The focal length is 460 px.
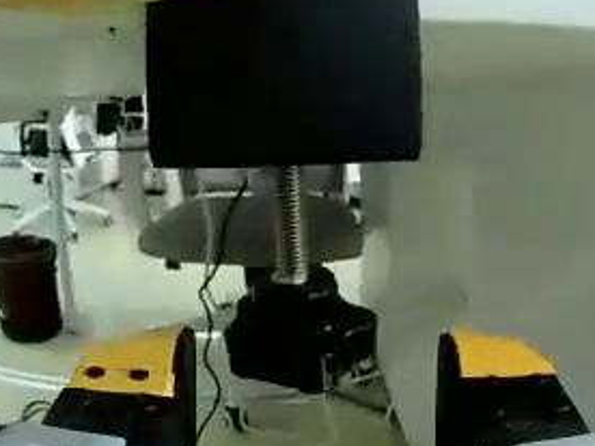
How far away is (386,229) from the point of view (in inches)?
42.20

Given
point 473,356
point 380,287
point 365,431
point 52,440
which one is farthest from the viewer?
point 380,287

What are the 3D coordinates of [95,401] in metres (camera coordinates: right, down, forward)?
(-0.038, 0.037, 0.077)

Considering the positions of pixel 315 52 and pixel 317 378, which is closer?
pixel 315 52

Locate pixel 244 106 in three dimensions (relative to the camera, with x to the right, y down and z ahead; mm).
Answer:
(-9, -19, 73)

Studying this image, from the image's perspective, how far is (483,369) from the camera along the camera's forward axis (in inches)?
3.39

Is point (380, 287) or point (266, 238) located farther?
point (380, 287)

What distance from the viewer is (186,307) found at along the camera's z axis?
1.573 metres

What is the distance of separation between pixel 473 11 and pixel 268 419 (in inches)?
42.22

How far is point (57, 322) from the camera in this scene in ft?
4.341

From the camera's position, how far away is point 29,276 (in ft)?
3.927

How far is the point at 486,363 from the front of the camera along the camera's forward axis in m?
0.088

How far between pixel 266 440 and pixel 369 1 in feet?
3.356

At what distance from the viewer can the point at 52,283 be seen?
4.220ft

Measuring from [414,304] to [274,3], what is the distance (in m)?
0.862

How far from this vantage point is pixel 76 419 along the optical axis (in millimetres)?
71

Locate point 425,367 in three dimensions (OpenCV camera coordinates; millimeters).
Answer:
(228, 277, 795)

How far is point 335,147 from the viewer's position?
7.6cm

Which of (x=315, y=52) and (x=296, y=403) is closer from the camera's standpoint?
(x=315, y=52)

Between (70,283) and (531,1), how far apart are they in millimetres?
1448

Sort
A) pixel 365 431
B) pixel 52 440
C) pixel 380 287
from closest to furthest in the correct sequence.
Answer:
1. pixel 52 440
2. pixel 365 431
3. pixel 380 287

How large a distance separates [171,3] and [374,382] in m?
1.178
